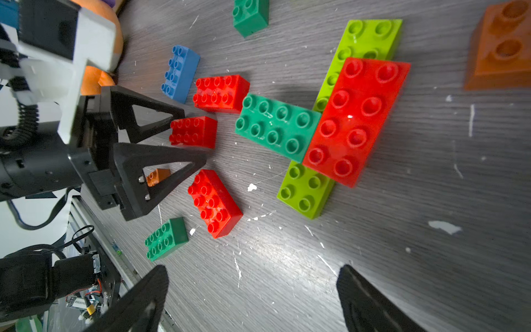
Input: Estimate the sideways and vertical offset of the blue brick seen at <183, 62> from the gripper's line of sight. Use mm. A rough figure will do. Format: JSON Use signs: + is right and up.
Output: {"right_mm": -97, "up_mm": 93}
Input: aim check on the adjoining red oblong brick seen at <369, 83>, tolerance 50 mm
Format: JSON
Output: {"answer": false}
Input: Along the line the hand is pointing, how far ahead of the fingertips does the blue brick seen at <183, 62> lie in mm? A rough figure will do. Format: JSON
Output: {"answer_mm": 211}
